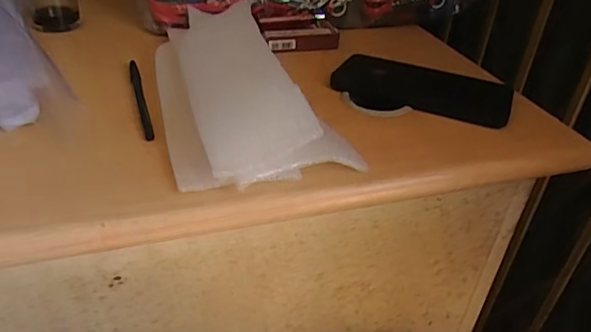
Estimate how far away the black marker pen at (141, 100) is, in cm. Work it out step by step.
Edges: (131, 60), (150, 141)
Physical span parallel to the image plane ≈ 7.4 cm
Apparent span = √((150 - 131)² + (141 - 60)²) = 83 px
Focal length ≈ 470 px
Depth = focal length · physical span / apparent span = 470 · 7.4 / 83 = 41.9 cm
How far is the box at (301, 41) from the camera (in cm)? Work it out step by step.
Edges: (266, 41), (339, 37)
Physical span parallel to the image plane ≈ 8.3 cm
Apparent span = √((339 - 266)² + (41 - 37)²) = 73 px
Depth = focal length · physical span / apparent span = 470 · 8.3 / 73 = 53.4 cm
